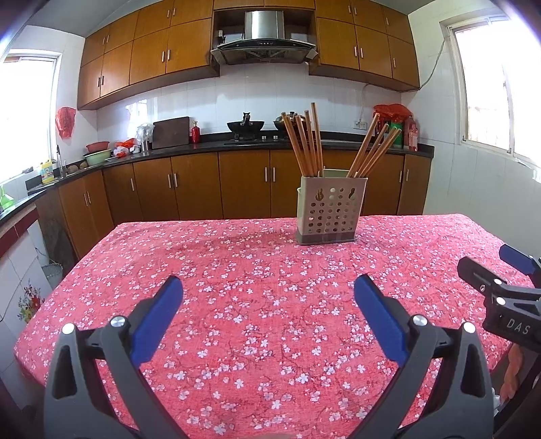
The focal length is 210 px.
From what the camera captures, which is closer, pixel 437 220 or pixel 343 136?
pixel 437 220

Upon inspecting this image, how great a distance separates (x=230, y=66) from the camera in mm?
1591

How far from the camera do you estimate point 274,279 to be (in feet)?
1.030

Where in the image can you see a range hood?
(264, 37)

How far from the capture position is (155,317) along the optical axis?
0.247 ft

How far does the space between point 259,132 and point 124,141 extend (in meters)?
1.551

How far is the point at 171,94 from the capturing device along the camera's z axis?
1666 mm

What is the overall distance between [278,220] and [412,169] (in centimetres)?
164.9

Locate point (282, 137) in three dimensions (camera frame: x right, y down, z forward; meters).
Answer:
(0.107, -0.669, 1.584)

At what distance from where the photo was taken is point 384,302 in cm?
7.9

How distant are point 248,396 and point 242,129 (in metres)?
1.649

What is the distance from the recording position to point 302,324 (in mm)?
233

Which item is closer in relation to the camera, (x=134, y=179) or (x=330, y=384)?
(x=330, y=384)

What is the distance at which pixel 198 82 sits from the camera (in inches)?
64.50

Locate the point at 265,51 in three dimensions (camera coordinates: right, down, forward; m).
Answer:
(-0.033, -1.390, 1.285)

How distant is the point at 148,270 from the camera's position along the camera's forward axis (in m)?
0.320

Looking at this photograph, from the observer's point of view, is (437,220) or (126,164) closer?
(437,220)

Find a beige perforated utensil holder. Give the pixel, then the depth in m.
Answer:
(330, 209), 0.389 m

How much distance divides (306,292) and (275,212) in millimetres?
1341
